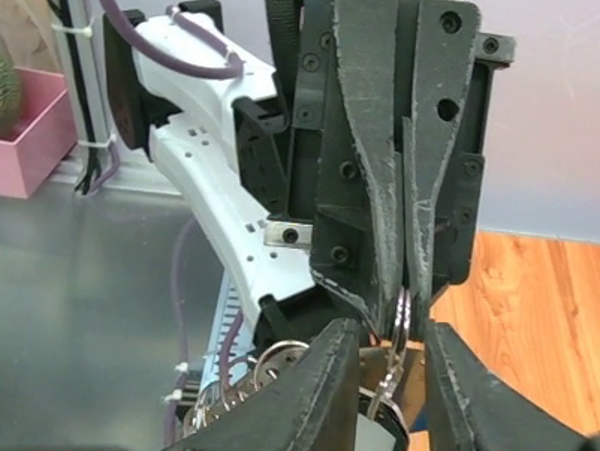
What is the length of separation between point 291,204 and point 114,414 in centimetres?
39.5

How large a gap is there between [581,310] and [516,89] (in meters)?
0.258

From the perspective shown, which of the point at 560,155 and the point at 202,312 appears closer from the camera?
the point at 202,312

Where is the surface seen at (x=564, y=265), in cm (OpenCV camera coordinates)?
(31.7, 4.8, 73.0)

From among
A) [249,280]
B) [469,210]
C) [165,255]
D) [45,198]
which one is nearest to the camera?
[469,210]

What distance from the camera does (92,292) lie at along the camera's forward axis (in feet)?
2.184

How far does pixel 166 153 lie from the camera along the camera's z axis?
22.25 inches

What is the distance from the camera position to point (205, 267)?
2.283 feet

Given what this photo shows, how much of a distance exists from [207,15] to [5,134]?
0.328 m

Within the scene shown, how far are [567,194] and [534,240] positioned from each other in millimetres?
78

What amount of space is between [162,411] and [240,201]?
201 mm

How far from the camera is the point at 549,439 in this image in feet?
0.242

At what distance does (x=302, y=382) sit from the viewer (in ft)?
0.342

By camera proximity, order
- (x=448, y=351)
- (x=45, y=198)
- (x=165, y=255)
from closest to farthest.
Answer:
(x=448, y=351) → (x=165, y=255) → (x=45, y=198)

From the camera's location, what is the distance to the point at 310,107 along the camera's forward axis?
23.1 cm

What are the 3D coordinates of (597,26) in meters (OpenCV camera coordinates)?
(0.305, -0.205, 0.629)

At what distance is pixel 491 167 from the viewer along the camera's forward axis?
762mm

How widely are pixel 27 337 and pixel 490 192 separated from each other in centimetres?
53.3

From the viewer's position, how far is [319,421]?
0.092m

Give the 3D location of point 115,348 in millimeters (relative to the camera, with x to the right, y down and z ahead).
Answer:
(-167, 115, 621)

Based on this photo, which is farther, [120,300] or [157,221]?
[157,221]

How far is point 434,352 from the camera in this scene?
11.9cm

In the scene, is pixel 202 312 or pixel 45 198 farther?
pixel 45 198
